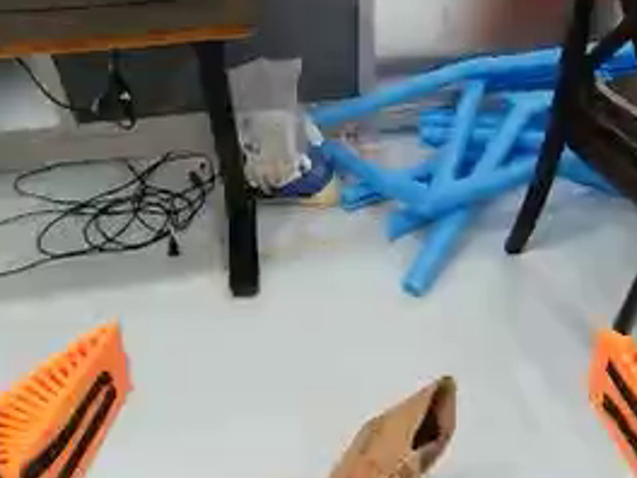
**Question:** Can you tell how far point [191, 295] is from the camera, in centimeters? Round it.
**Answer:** 135

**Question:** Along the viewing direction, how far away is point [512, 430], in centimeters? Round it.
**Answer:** 107

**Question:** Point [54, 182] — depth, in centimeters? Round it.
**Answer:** 170

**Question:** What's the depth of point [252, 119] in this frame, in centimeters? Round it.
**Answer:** 144

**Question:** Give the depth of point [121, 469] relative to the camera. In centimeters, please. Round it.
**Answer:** 106

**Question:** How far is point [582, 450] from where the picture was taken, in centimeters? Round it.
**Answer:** 104

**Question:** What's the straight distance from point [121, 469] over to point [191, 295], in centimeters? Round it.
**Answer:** 41

